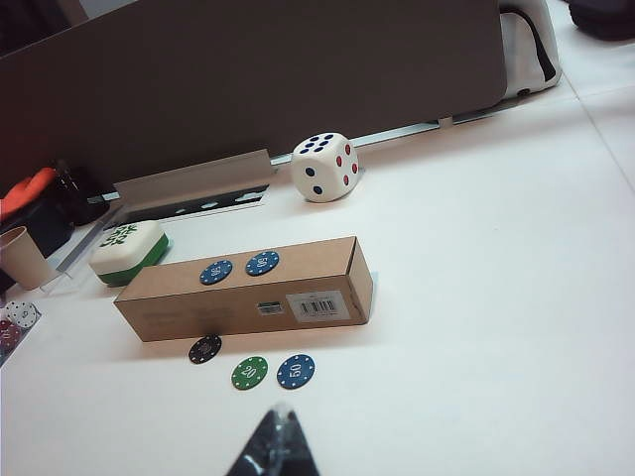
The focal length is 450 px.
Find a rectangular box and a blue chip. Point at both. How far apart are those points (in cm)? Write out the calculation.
Rectangular box: at (239, 292), depth ≈ 47.6 cm
Blue chip: at (296, 370), depth ≈ 44.0 cm
Difference in the image plane ≈ 9.5 cm
Depth difference = 47.6 - 44.0 = 3.6 cm
Total distance = √(difference in the image plane² + depth difference²) = √(9.5² + 3.6²) = 10.2 cm
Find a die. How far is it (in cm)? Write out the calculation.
Pixel: (326, 167)
Opposite edges: (292, 174), (358, 161)
Span in pixels = √((358 - 292)² + (174 - 161)²) = 67 px
Real span ≈ 10.7 cm
Depth = focal length × real span / span in pixels = 450 × 10.7 / 67 = 71.9 cm
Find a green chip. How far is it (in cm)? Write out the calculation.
Pixel: (249, 373)
Opposite edges: (235, 387), (264, 358)
Span in pixels = √((264 - 235)² + (387 - 358)²) = 41 px
Real span ≈ 4.0 cm
Depth = focal length × real span / span in pixels = 450 × 4.0 / 41 = 43.9 cm
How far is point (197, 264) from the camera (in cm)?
53.9
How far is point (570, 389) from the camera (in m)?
0.340
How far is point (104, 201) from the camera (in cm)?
102.1
